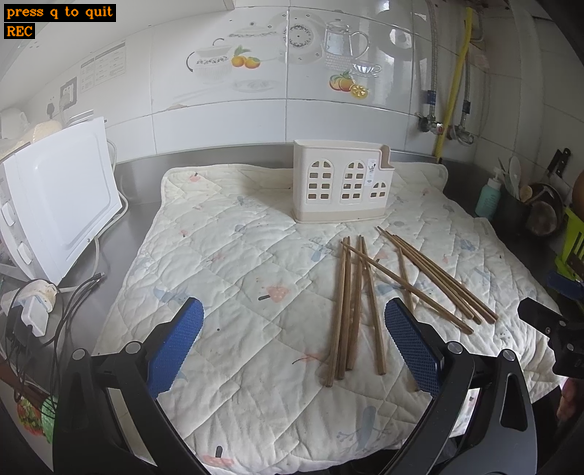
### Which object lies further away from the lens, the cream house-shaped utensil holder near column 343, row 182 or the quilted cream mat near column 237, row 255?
the cream house-shaped utensil holder

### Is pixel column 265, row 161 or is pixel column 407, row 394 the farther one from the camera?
pixel column 265, row 161

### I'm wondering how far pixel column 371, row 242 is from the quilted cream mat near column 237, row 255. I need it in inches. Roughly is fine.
9 inches

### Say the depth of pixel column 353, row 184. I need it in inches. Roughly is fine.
15 inches

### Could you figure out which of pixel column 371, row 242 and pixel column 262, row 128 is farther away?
pixel column 262, row 128

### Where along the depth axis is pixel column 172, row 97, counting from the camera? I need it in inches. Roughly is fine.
16 inches

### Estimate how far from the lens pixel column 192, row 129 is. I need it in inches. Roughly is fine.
18 inches

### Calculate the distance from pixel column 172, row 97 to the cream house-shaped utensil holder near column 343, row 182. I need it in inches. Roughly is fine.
17 inches

